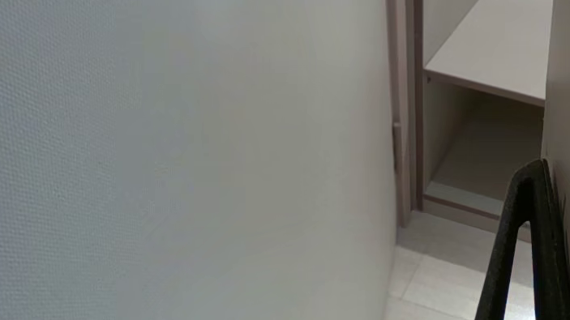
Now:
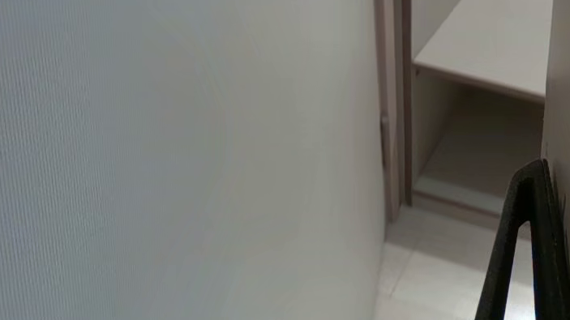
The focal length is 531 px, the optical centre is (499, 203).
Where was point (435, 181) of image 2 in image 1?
[445, 186]
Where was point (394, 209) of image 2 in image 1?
[405, 213]
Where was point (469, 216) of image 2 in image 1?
[478, 221]
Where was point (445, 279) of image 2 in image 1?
[454, 283]
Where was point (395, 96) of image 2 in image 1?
[407, 102]
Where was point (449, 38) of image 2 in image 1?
[460, 46]
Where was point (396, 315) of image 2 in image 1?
[406, 317]
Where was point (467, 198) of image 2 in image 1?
[477, 202]
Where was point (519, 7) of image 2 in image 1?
[528, 16]
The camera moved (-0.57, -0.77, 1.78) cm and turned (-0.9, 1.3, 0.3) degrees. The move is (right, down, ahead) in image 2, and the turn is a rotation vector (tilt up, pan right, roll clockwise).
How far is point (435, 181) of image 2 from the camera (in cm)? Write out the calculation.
Match in image 1: (445, 186)
Lens distortion: small
Without the rotation = (445, 186) rotated by (0.9, -1.3, -0.3) degrees = (433, 178)
Disparity in y = 178 - 181 = -3 px, too small to triangulate
Depth ≈ 120.7 cm
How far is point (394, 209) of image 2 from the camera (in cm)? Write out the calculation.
Match in image 1: (405, 213)
Lens distortion: small
Without the rotation = (405, 213) rotated by (0.9, -1.3, -0.3) degrees = (393, 205)
Disparity in y = 205 - 209 = -4 px, too small to triangulate
Depth ≈ 114.9 cm
